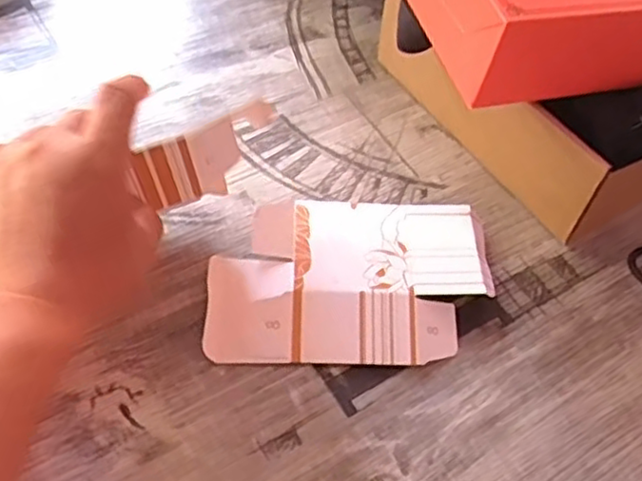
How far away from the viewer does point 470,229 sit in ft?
1.667

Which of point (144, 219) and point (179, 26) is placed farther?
point (179, 26)

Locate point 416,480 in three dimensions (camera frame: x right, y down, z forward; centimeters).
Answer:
(5.8, 14.7, 40.8)

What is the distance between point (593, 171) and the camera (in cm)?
46.8

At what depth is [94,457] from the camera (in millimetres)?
407

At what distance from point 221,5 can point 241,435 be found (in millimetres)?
440

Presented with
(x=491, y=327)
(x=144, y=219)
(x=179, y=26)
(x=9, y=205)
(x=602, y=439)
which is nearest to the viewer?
(x=9, y=205)

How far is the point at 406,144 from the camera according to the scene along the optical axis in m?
0.585

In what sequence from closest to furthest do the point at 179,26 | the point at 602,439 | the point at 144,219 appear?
the point at 144,219
the point at 602,439
the point at 179,26

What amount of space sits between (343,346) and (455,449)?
98mm

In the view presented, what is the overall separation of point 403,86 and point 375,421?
33.0cm

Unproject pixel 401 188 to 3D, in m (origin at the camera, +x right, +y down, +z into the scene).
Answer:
(0.066, -0.041, 0.552)

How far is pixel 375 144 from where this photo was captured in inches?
22.96

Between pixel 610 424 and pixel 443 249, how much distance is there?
164 millimetres

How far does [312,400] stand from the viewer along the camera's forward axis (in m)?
0.436

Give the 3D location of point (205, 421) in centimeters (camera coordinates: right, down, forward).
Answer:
(-7.1, 11.3, 42.3)

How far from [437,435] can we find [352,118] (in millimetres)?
293

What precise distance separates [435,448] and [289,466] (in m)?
0.092

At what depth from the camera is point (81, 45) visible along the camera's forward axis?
64.5 centimetres

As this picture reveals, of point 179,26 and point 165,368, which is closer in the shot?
point 165,368

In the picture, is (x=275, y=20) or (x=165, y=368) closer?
(x=165, y=368)

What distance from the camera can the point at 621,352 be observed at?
473 mm

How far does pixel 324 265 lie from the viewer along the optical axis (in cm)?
48.0
